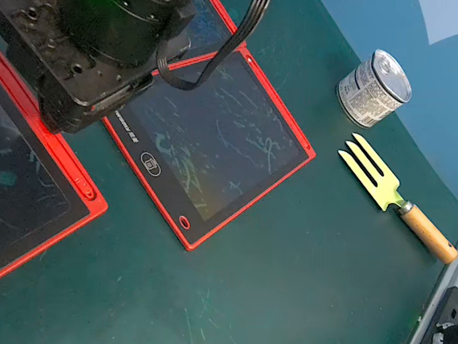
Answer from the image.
Query: Before I do anything, I need to know how wide the can is. Reply in plain English.
Result: The can is approximately 88 millimeters in width.
Query: How far away from the viewer does the can sit? Reply in plain English.
Result: The can sits 513 millimeters from the camera.
